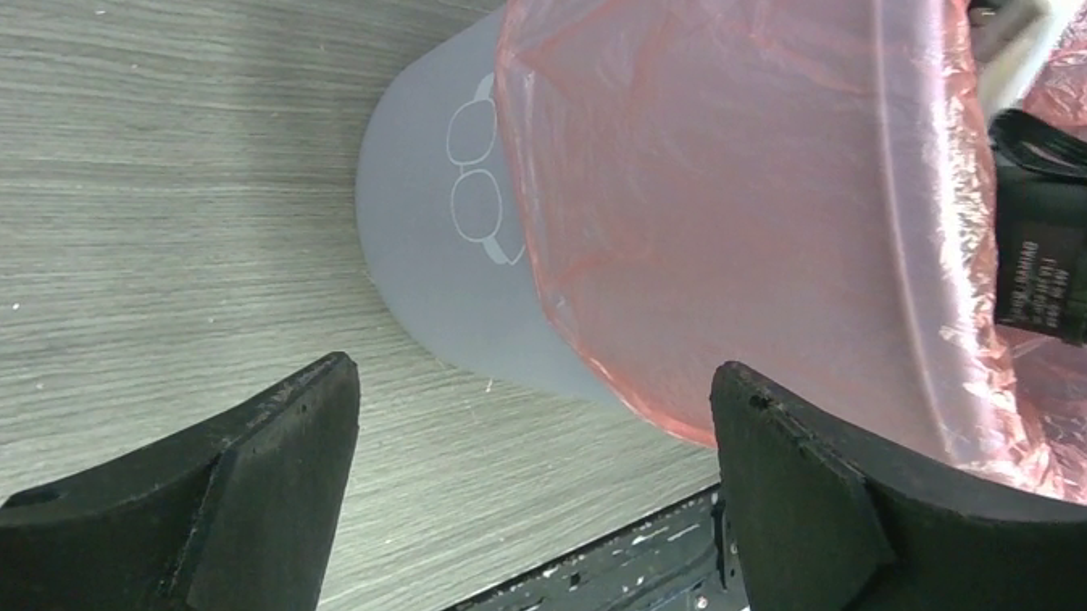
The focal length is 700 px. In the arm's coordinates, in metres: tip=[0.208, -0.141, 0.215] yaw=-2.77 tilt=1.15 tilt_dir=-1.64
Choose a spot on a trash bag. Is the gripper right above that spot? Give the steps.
Trash bag: pixel (742, 126)
Where the gripper would land: (209, 357)
Gap right in the picture ≈ 0.041 m
Gap up in the picture ≈ 0.056 m
Picture right, in the arm's axes = (cos(yaw), sin(yaw)) = (cos(-2.77), sin(-2.77)) = (-0.932, -0.363)
Picture up, in the arm's axes = (-sin(yaw), cos(yaw)) = (0.363, -0.932)
Move = gap right · picture right + gap up · picture up = 0.041 · (-0.932, -0.363) + 0.056 · (0.363, -0.932) = (-0.018, -0.067) m
New position = tip + move = (0.208, -0.141) + (-0.018, -0.067) = (0.190, -0.208) m
Distance to move = √((-0.018)² + (-0.067)²) = 0.069 m
Lined up (within 0.02 m)? 0.069 ≥ 0.02, so no
